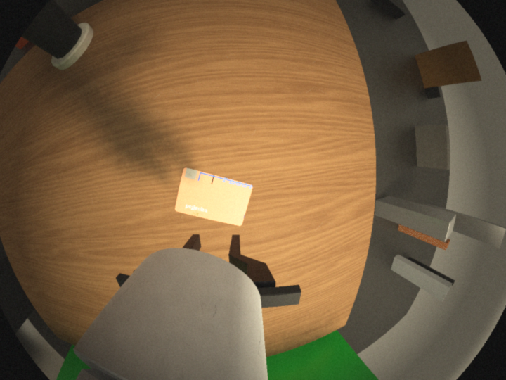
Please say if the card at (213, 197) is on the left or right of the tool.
Left
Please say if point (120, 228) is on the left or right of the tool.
Left
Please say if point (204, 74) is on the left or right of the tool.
Left
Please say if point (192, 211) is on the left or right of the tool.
Left
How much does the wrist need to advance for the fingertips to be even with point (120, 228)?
4.8 centimeters
